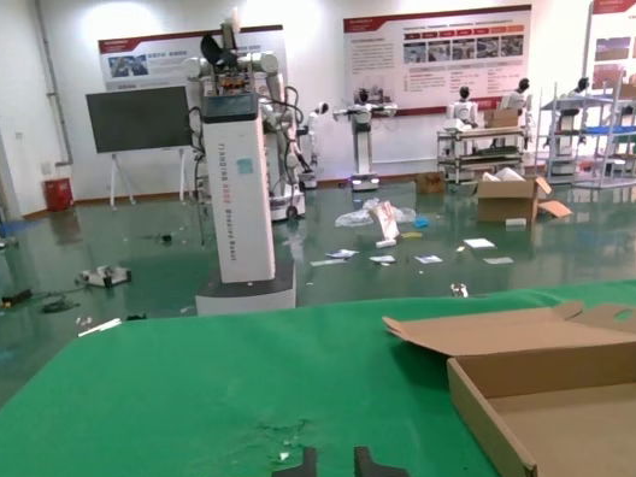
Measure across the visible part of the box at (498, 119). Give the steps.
Real size: about 39.2 cm
Endpoints: (484, 119), (518, 119)
Size in pixels = 518 - 484 = 34 px
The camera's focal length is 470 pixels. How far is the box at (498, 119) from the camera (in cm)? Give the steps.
Distance = focal length * real size / size in pixels = 470 * 39.2 / 34 = 541.9 cm
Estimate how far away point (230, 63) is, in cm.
248.8
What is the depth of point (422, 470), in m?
0.430
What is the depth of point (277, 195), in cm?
488.0
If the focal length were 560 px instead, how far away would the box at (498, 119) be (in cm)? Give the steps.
Distance = focal length * real size / size in pixels = 560 * 39.2 / 34 = 645.6 cm
